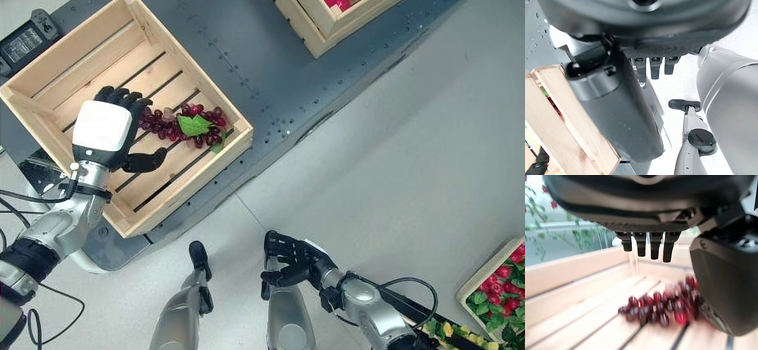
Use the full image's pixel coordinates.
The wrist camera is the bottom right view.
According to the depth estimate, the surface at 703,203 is 4.6 cm from the camera.
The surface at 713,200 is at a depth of 4.5 cm.
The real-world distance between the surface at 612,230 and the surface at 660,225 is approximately 3.2 cm.
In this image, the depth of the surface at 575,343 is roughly 18.8 cm.
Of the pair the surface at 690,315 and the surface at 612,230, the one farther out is the surface at 690,315.
